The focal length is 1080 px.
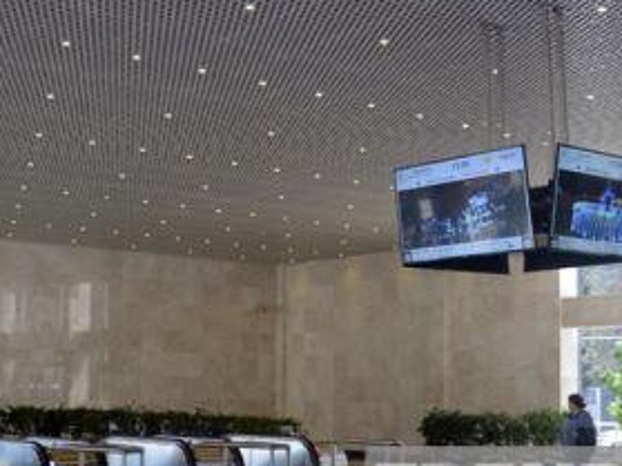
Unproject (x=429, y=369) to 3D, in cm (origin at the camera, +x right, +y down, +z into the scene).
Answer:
(275, 319, 2523)

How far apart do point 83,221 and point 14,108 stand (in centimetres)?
913

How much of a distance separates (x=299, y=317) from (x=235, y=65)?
1824cm

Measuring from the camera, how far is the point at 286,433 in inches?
563

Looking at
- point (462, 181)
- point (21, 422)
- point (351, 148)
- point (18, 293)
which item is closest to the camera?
point (462, 181)

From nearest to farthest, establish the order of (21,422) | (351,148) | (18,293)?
1. (351,148)
2. (21,422)
3. (18,293)

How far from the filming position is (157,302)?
90.5 feet

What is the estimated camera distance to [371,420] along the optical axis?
26490 mm

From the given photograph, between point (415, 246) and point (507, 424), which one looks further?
point (507, 424)

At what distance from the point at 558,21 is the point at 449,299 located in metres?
15.3

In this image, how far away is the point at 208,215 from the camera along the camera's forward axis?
21.1 m

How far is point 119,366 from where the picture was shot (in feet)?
87.5

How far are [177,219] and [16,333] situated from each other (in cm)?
611

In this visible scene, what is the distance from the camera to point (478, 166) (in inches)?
397

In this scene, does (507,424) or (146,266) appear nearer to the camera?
(507,424)

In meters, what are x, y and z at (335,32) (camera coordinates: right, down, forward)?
(0.23, -1.91, 10.42)

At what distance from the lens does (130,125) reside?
14082mm

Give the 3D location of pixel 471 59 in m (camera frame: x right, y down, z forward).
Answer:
(1.65, -1.79, 11.33)

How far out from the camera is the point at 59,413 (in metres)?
18.7

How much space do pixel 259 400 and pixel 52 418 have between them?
36.2 feet

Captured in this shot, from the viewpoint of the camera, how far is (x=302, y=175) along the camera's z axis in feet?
56.2

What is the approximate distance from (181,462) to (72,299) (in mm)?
15908

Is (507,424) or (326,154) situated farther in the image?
(507,424)
